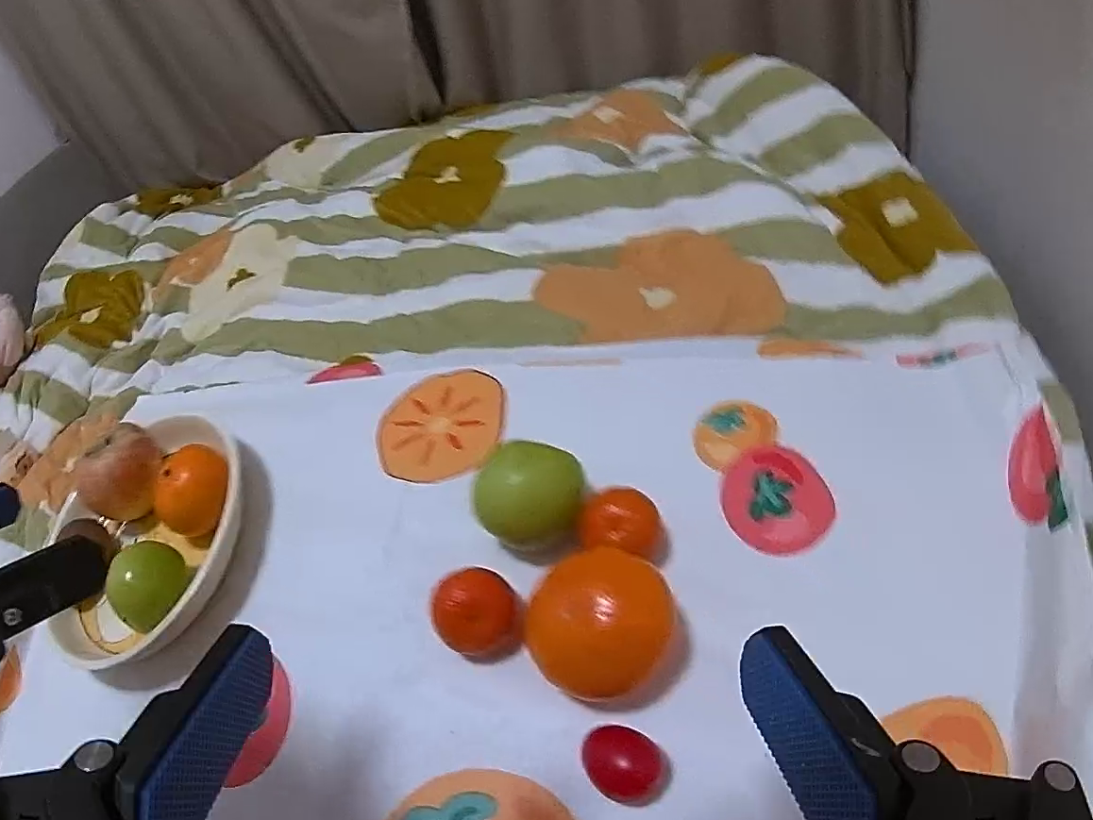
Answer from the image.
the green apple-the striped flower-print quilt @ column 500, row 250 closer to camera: The green apple.
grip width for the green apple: 5.1 centimeters.
